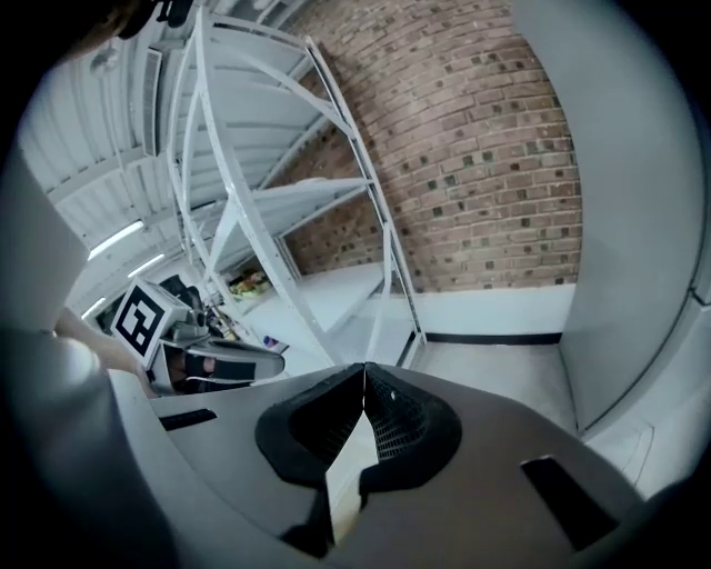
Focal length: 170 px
Between pixel (396, 165) and pixel (379, 285), how far is it, in centimetres?

56.4 cm

Do you think pixel (379, 285) or pixel (259, 239) is closer to the camera?

Pixel (259, 239)

Is pixel (337, 317) more in the foreground than pixel (396, 165)?

Yes

How far is pixel (327, 333) from me, looking through this camera, in centimetres?

48.4 cm

What's the depth to pixel (224, 219), in centimetres?

35.8 cm

